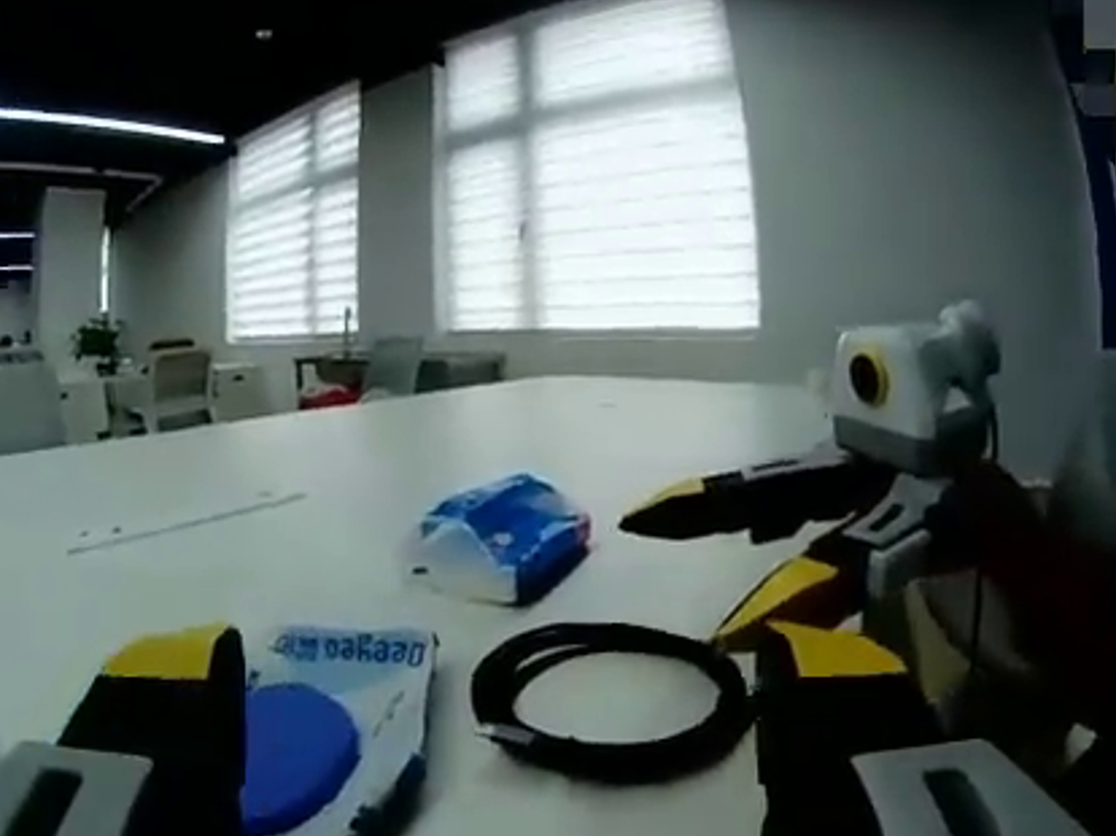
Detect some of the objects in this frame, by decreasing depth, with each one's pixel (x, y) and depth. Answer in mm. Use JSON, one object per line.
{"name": "white window blind", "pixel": [292, 230], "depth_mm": 3950}
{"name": "green potted plant", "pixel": [98, 338], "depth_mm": 2936}
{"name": "white office chair", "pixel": [179, 395], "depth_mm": 2909}
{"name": "white office chair", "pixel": [394, 365], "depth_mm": 2632}
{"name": "blue white wipes pack", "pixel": [510, 540], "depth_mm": 412}
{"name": "black cable coil", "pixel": [508, 667], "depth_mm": 277}

